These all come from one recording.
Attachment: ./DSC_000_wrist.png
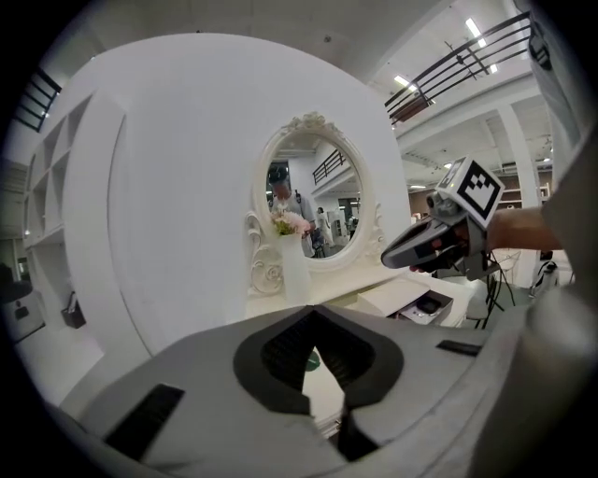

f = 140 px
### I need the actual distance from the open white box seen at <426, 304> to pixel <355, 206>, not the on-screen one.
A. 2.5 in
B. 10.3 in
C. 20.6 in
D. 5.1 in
C.

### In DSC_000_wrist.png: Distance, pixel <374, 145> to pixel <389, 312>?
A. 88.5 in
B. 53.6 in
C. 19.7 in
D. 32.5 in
D.

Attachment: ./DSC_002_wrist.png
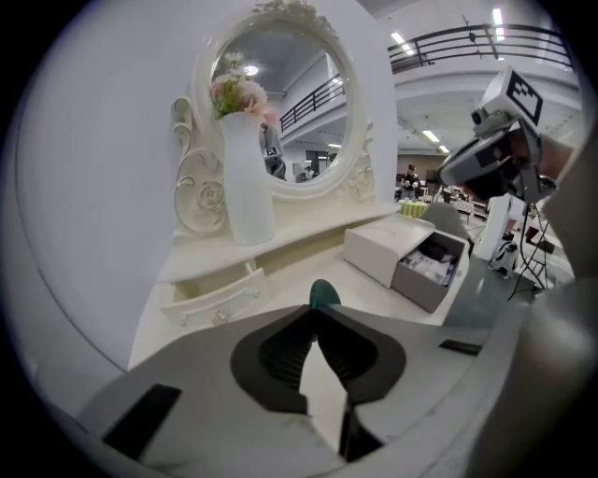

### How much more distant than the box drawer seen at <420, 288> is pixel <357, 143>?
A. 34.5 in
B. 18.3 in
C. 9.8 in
C.

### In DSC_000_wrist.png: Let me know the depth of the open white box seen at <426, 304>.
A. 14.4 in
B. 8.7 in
A.

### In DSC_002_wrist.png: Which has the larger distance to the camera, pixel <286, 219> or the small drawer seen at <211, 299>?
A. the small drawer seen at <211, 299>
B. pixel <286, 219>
B.

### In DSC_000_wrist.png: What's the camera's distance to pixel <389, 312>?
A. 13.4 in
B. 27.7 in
A.

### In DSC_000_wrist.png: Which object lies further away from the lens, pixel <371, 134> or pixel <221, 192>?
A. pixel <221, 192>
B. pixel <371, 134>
B.

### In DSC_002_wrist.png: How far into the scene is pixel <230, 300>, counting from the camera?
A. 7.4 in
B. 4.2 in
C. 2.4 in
A.

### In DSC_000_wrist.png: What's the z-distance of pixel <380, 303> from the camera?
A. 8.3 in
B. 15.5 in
B.

